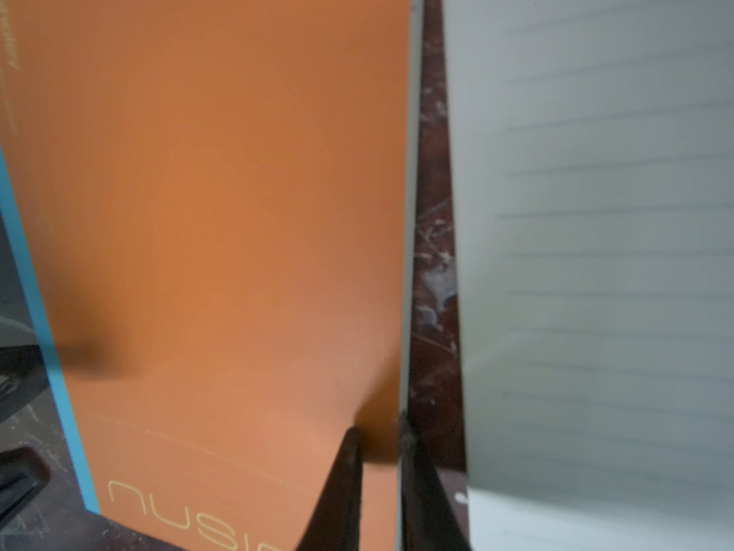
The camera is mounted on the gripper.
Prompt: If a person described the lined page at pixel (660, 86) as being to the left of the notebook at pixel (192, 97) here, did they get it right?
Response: no

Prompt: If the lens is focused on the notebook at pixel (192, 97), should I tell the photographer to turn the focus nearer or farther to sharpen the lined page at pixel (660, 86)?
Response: nearer

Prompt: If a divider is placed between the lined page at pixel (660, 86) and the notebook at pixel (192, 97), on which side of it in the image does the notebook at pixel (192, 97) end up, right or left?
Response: left

